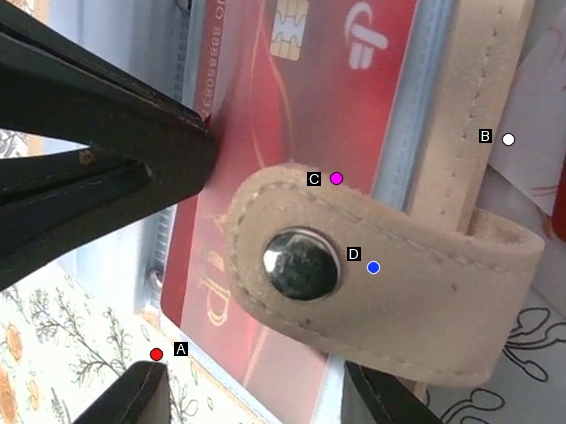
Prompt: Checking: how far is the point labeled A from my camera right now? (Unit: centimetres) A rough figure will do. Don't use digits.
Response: sixteen centimetres

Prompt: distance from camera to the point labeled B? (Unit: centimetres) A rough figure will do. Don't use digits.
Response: eight centimetres

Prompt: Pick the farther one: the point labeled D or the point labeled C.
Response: the point labeled C

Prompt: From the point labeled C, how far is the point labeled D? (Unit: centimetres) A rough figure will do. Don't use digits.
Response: three centimetres

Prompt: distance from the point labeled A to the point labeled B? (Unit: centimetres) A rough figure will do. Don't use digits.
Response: twelve centimetres

